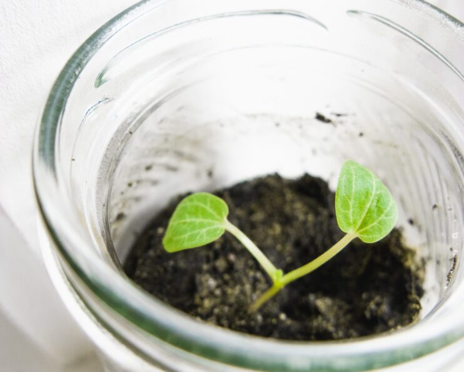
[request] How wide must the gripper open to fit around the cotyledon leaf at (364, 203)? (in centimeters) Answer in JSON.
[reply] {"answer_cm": 1.0}
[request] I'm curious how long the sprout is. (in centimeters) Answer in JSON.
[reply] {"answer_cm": 4.5}
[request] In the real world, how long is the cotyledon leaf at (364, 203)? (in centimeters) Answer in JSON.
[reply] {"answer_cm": 1.5}
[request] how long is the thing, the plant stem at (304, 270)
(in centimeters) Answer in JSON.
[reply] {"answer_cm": 2.5}
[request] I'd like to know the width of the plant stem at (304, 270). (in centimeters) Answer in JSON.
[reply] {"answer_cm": 0.2}
